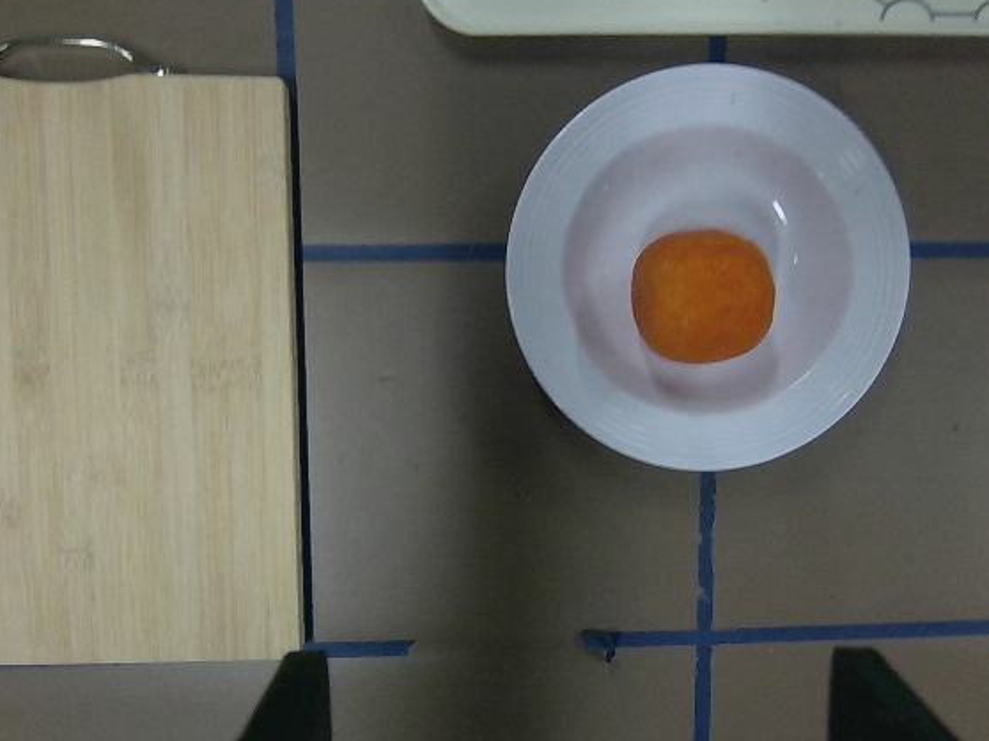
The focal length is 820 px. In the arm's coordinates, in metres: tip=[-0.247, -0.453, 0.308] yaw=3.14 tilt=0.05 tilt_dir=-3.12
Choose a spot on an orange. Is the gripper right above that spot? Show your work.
Orange: pixel (702, 280)
Where the gripper would land: (501, 418)
Gap right in the picture ≈ 0.099 m
Gap up in the picture ≈ 0.078 m
Picture right, in the arm's axes = (cos(yaw), sin(yaw)) = (cos(3.14), sin(3.14)) = (-1.000, 0.002)
Picture up, in the arm's axes = (-sin(yaw), cos(yaw)) = (-0.002, -1.000)
Move = gap right × picture right + gap up × picture up = 0.099 × (-1.000, 0.002) + 0.078 × (-0.002, -1.000) = (-0.099, -0.078) m
New position = tip + move = (-0.247, -0.453) + (-0.099, -0.078) = (-0.346, -0.531) m
Length of the move = √((-0.099)² + (-0.078)²) = 0.126 m
Lined up (within 0.02 m)? 0.126 ≥ 0.02, so no
